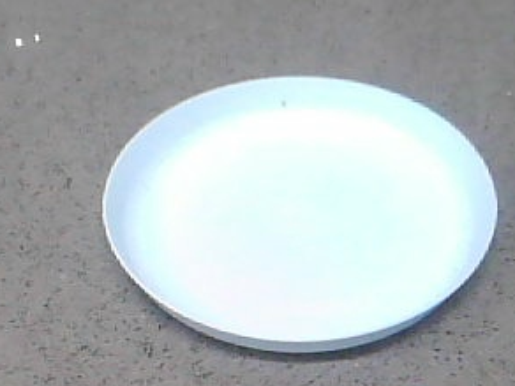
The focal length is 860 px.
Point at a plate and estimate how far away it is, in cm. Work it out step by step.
Pixel: (291, 212)
Endpoints: (104, 214), (496, 214)
Size in pixels = 496 − 104 = 392 px
Physical size ≈ 18.1 cm
Distance from the camera = focal length × physical size ÷ size in pixels = 860 × 18.1 ÷ 392 = 39.7 cm
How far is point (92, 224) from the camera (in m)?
0.430
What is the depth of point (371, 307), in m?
0.385
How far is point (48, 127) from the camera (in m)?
0.483
